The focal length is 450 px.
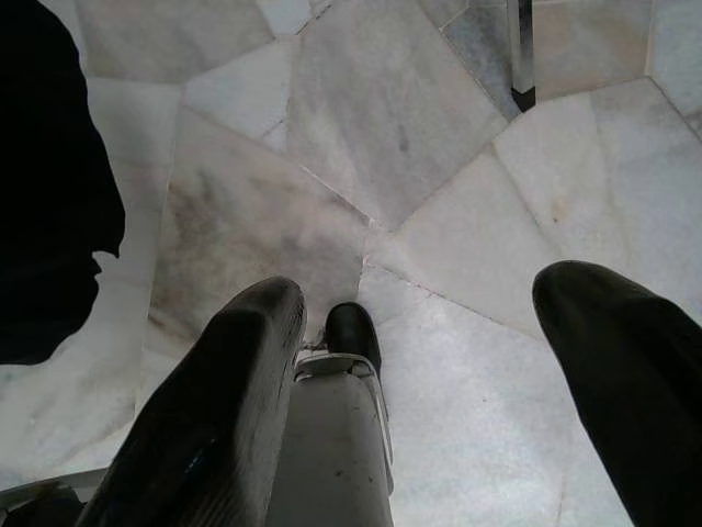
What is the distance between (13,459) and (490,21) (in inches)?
38.65

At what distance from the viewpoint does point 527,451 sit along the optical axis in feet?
2.03

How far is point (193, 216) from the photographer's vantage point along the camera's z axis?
0.67 m

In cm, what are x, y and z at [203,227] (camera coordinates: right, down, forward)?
(-22.5, -4.7, 66.7)

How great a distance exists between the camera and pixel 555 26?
2.088 feet

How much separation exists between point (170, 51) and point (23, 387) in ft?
1.87

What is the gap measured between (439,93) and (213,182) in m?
0.36

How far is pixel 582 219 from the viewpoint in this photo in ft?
2.06

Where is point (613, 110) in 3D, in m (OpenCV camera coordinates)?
(0.374, -0.213, 0.630)

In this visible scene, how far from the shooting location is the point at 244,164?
2.187ft

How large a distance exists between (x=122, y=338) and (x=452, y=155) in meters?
0.56

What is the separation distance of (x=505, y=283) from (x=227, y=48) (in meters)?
0.55

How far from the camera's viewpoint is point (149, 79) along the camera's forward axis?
68.8 cm

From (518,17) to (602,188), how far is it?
0.27 m

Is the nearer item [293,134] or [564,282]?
[564,282]

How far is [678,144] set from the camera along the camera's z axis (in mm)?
623

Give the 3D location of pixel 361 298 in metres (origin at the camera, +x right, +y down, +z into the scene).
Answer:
(0.013, 0.057, 0.643)

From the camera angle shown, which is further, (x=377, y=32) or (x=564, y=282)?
(x=377, y=32)

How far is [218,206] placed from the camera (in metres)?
0.67

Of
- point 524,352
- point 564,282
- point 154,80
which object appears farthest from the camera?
point 154,80

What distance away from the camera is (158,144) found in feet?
2.23

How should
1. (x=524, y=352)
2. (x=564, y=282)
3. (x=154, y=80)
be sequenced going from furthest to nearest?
(x=154, y=80), (x=524, y=352), (x=564, y=282)
